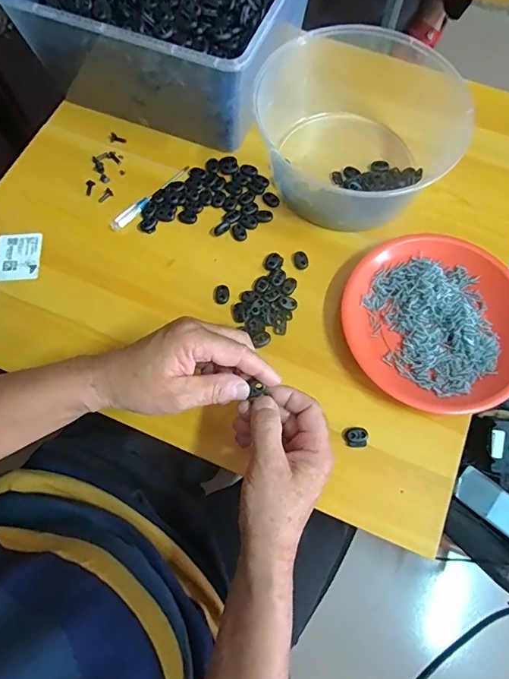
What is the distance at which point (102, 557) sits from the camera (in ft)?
1.221

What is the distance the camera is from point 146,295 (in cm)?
49.9

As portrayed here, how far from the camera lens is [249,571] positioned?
0.334m

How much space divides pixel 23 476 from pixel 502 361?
1.689ft

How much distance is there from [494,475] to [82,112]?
0.776 meters

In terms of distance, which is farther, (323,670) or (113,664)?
(323,670)

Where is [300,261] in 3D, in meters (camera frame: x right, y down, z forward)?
(0.053, -0.088, 0.501)

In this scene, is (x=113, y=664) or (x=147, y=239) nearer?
(x=113, y=664)

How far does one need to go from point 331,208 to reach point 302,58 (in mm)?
171

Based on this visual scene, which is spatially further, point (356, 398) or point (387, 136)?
point (387, 136)

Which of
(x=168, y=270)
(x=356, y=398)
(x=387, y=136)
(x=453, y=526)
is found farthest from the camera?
(x=453, y=526)

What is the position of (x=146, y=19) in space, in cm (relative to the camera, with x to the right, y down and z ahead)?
(-11.9, -35.2, 48.7)

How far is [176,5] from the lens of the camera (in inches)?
19.48

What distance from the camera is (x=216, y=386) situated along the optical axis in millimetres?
355

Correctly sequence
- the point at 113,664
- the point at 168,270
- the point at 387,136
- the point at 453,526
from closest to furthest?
the point at 113,664 < the point at 168,270 < the point at 387,136 < the point at 453,526

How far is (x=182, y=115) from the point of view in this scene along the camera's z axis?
564mm

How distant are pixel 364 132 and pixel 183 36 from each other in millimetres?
244

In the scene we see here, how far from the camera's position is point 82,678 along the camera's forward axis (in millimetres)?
273

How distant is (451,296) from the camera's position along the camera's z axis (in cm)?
46.8

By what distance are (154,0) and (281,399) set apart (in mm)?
470

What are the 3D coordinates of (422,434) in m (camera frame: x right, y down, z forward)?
(0.168, 0.094, 0.441)

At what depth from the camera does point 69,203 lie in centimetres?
53.0

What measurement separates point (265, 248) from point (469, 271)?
229 millimetres
